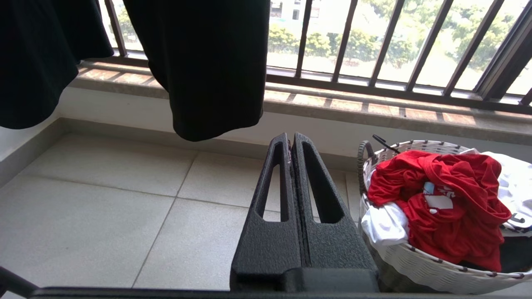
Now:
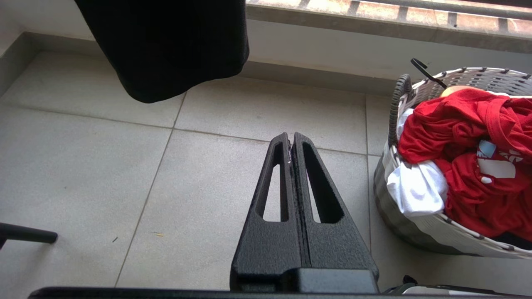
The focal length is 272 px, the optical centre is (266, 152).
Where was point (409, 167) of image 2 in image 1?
[377, 208]
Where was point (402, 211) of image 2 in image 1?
[375, 241]
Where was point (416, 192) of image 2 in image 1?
[383, 225]
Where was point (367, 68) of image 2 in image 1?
[343, 149]
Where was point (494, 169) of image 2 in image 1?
[437, 202]
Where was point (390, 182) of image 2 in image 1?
[363, 221]
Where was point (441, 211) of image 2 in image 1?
[406, 241]
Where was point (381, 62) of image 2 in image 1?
[354, 144]
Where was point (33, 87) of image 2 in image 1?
[55, 160]
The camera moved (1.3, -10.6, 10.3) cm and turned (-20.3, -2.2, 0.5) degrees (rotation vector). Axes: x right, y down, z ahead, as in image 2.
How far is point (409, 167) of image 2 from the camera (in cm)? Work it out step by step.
Match in image 1: (377, 208)
Lens distortion: small
Corrected for the turn = (377, 208) rotated by (20.3, 2.2, -0.5) degrees = (388, 110)
Parallax in y = 110 - 167 = -57 px
Pixels from centre = 110 - 152 = -42 px
Depth = (focal length * move down - pixels from centre * move ahead) / parallax = (272 * (-10.6) - (-42) * 10.3) / (-57) = (-2883.2 - (-432.6)) / (-57) = -2450.6 / (-57) = 43.0 cm
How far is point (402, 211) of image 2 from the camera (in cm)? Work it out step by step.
Match in image 1: (375, 241)
Lens distortion: small
Corrected for the turn = (375, 241) rotated by (20.3, 2.2, -0.5) degrees = (382, 141)
Parallax in y = 141 - 211 = -70 px
Pixels from centre = 141 - 152 = -11 px
Depth = (focal length * move down - pixels from centre * move ahead) / parallax = (272 * (-10.6) - (-11) * 10.3) / (-70) = (-2883.2 - (-113.3)) / (-70) = -2769.9 / (-70) = 39.6 cm
